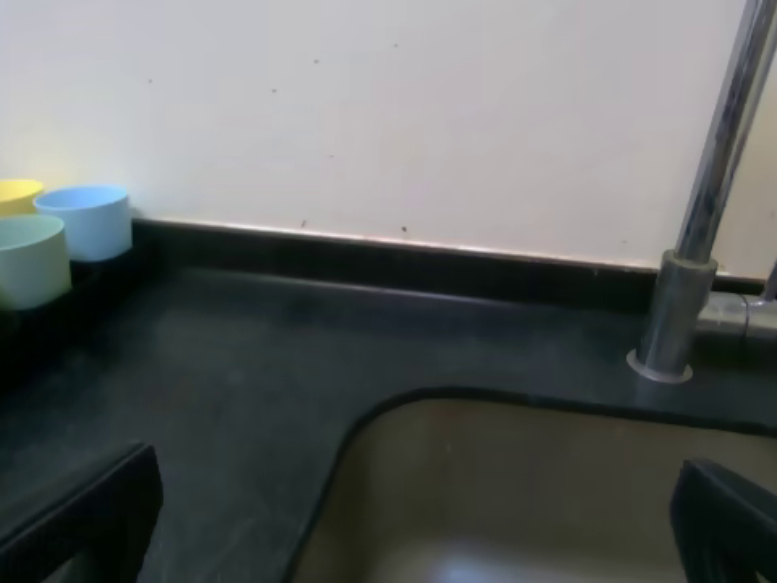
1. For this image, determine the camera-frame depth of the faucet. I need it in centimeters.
37.3 cm
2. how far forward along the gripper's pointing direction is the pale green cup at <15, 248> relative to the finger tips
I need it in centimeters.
26.4 cm
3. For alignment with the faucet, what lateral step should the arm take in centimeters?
right 18.6 cm
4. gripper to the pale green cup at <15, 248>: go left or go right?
left
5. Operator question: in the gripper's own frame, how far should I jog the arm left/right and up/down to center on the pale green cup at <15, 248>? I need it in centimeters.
left 29.1 cm, down 7.2 cm
